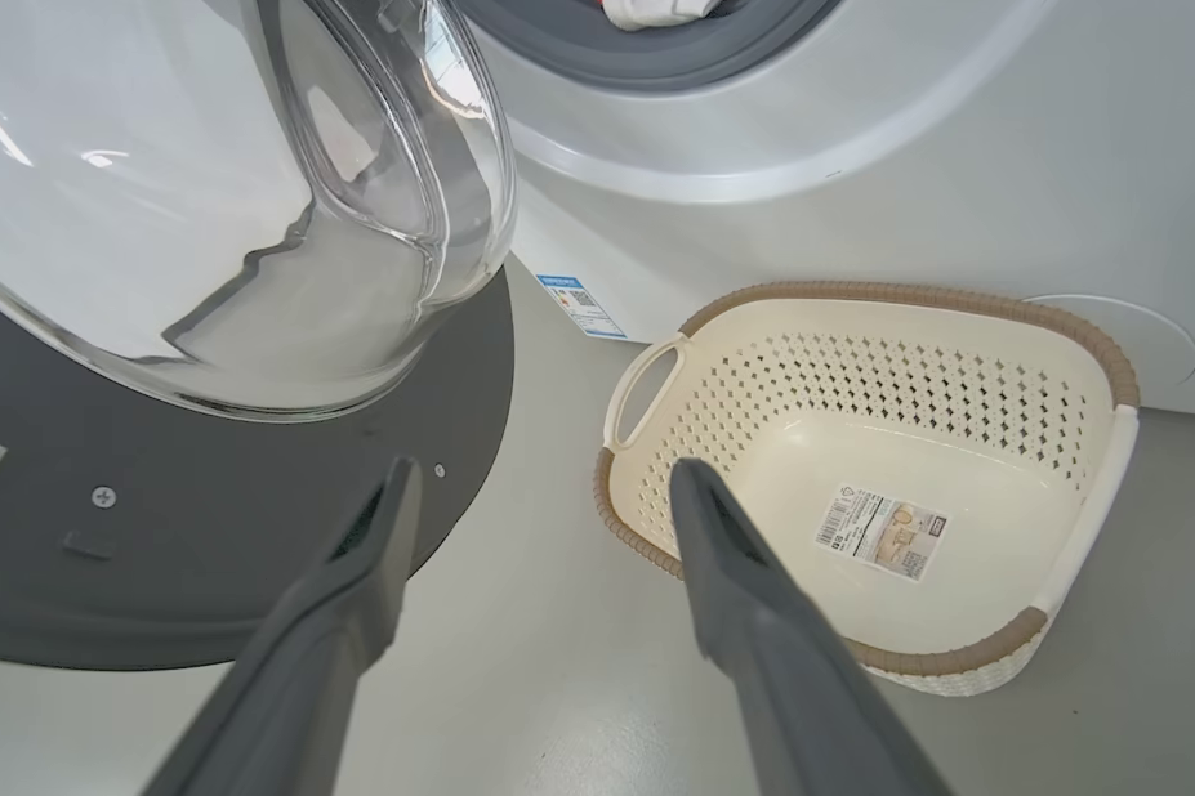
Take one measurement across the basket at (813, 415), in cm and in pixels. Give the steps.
Actual size ≈ 30.6 cm
Endpoints: (664, 342), (1089, 550)
Size in pixels = √((1089 − 664)² + (550 − 342)²) = 473 px
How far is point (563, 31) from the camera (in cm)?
43.6
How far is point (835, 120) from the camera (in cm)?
36.4
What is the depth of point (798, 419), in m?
0.576
